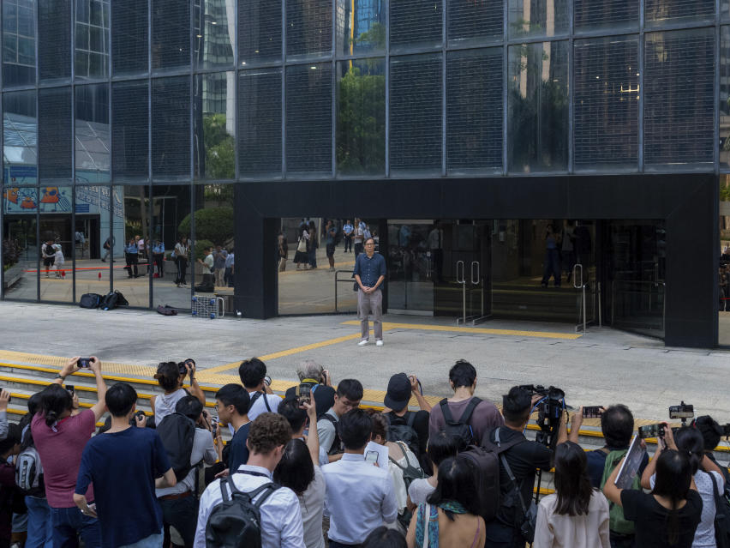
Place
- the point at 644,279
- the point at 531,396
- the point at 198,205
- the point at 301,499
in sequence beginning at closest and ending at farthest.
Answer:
the point at 301,499
the point at 531,396
the point at 644,279
the point at 198,205

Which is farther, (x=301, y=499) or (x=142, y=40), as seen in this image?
(x=142, y=40)

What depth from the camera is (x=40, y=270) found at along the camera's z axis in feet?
67.4

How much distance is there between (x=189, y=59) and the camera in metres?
18.1

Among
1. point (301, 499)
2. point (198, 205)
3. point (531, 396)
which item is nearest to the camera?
point (301, 499)

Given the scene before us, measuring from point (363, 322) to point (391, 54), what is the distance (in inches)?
216

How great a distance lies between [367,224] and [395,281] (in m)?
1.41

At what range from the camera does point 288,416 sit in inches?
201

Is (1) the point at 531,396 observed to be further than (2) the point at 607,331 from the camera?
No

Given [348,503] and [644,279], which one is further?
[644,279]

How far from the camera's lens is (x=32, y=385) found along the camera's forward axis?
1183 centimetres

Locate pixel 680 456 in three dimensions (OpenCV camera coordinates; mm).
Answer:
(1601, 925, 4151)

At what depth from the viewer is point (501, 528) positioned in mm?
4617

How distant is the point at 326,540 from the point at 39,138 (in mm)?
16684

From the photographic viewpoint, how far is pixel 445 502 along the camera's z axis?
12.9 ft

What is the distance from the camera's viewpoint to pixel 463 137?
15.3 m

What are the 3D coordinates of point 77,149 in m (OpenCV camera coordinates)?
(-6.89, -2.98, 19.70)

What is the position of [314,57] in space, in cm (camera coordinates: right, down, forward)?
(-102, -440, 1671)

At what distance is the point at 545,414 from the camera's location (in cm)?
559

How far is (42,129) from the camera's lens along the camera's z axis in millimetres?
20202

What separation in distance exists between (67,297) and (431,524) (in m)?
18.0

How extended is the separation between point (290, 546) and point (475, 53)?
12.7 meters

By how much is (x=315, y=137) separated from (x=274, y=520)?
44.3ft
